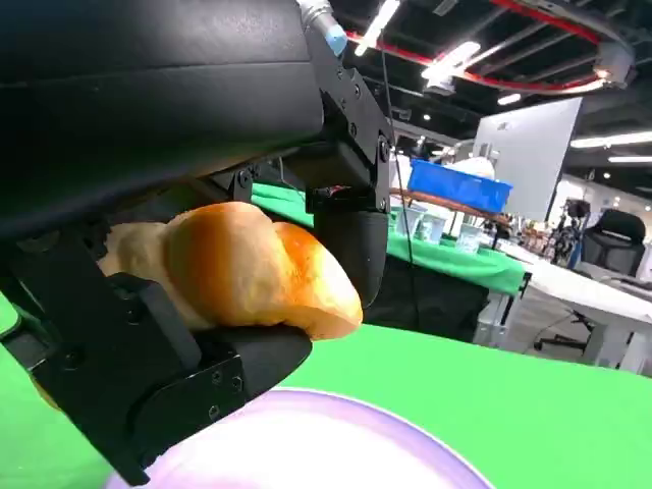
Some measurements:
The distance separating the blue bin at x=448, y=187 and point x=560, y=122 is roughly 48.9 centimeters.
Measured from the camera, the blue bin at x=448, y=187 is 93.7 centimeters away.
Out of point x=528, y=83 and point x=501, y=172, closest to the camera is point x=501, y=172.
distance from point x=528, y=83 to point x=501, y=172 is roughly 523.4 centimeters
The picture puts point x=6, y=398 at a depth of 23.1 centimeters.
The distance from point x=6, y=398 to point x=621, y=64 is 509.5 centimeters.
